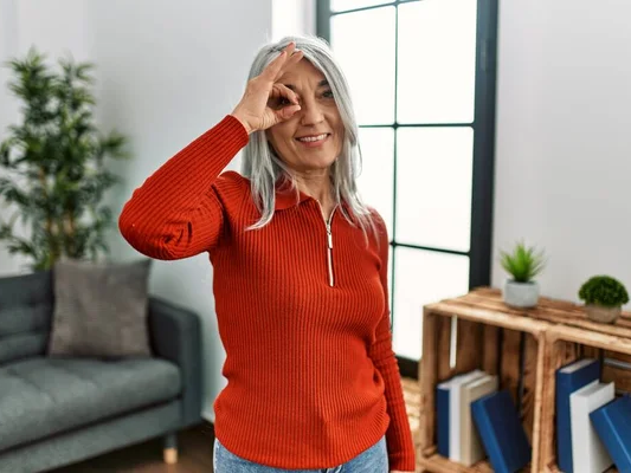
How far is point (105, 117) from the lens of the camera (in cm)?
363

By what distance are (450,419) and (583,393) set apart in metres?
0.40

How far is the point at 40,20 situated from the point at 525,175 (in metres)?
2.84

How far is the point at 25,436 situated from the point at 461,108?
1911 mm

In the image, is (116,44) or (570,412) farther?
(116,44)

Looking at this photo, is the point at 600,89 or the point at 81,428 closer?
the point at 600,89

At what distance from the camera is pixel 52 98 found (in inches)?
138

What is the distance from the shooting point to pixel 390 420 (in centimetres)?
140

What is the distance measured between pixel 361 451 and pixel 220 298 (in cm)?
39

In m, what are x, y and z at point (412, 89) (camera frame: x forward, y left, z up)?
(2.39, -0.34, 0.52)

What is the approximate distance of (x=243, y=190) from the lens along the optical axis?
1194mm

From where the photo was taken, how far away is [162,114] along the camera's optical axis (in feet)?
10.4

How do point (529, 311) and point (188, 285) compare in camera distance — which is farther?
point (188, 285)

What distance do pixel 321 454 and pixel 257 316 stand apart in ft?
0.89

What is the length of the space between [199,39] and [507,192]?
153 cm

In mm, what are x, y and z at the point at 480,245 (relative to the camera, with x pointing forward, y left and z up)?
(2171, -531, -29)

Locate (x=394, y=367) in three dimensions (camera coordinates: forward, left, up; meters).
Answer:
(1.40, -0.17, -0.27)

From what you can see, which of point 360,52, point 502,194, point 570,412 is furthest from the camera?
point 360,52

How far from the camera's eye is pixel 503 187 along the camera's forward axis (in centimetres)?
209

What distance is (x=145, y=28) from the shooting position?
3.22 m

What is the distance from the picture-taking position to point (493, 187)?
6.99 feet

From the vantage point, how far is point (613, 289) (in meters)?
1.70

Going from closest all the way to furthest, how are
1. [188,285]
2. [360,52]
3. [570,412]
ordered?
[570,412] → [360,52] → [188,285]
